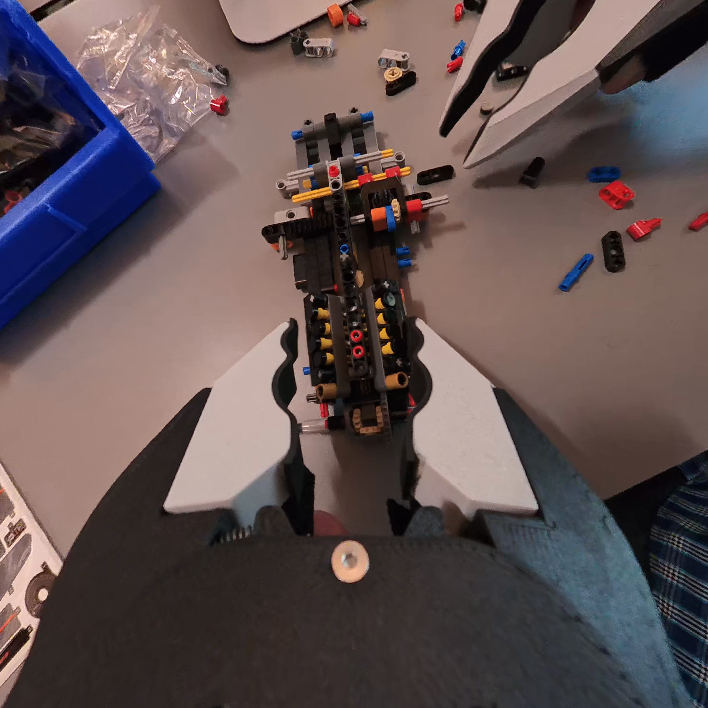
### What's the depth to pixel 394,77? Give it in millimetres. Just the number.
215

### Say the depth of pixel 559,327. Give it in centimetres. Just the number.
16.6

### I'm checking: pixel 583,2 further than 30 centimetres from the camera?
no

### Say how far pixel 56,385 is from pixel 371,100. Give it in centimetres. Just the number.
29.9

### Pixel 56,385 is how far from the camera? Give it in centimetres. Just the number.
20.5

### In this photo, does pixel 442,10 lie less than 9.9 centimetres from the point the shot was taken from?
no

